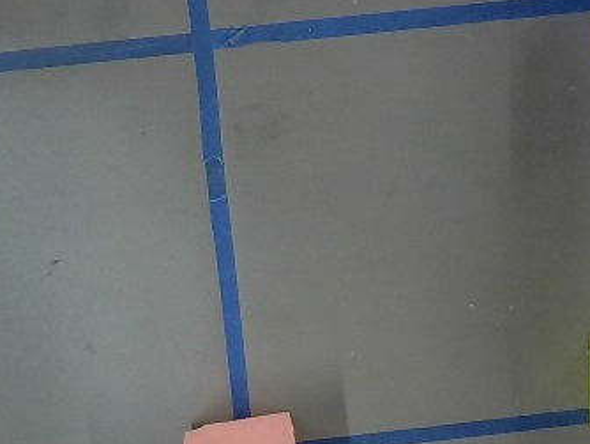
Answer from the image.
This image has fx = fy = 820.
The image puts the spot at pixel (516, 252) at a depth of 47 centimetres.
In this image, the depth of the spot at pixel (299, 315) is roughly 47 centimetres.
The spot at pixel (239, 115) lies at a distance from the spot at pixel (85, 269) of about 12 centimetres.
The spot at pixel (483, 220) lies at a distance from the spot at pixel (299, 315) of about 12 centimetres.
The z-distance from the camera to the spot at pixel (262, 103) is 44 centimetres.
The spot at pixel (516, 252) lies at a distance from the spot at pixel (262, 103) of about 17 centimetres.
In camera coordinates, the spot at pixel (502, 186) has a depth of 46 centimetres.
